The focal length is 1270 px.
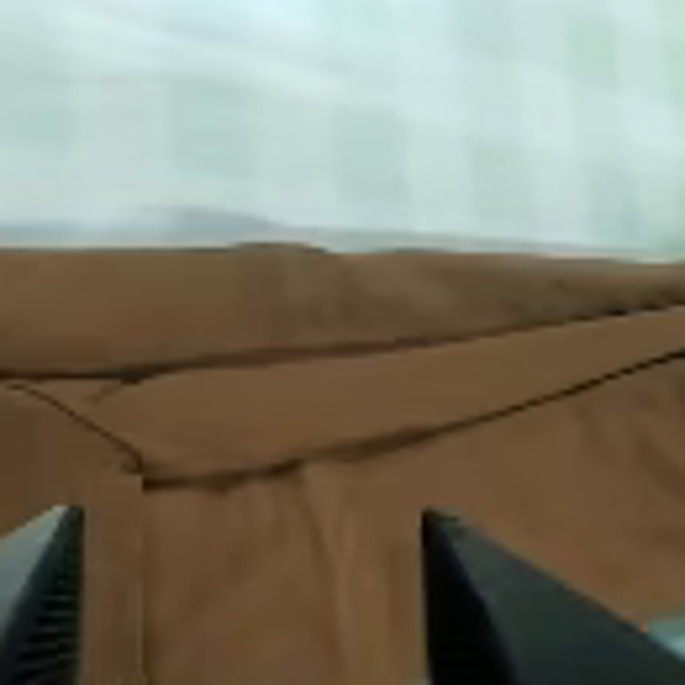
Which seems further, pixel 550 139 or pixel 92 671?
pixel 550 139

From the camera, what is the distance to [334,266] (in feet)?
1.59

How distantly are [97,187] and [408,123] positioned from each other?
161mm

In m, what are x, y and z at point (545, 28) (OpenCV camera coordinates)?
(0.097, -0.151, 0.616)

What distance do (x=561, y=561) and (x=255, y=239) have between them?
0.19 metres

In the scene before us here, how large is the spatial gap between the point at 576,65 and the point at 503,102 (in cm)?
6.3

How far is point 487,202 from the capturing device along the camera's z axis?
564 mm

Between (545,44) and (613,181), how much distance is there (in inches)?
2.94

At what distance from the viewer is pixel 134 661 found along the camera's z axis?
0.39m

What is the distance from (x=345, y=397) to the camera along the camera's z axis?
0.47 m

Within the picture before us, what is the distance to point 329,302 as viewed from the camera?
1.568ft

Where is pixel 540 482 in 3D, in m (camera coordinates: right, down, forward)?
(0.083, 0.059, 0.539)

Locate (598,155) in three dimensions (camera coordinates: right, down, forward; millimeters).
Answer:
(124, -91, 624)

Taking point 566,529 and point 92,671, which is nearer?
point 92,671

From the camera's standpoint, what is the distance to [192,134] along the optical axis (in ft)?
1.53

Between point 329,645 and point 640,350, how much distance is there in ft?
0.75

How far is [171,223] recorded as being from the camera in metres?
0.45

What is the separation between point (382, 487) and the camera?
0.48m

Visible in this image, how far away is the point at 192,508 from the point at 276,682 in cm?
6.5

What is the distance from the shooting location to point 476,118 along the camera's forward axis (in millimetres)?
572
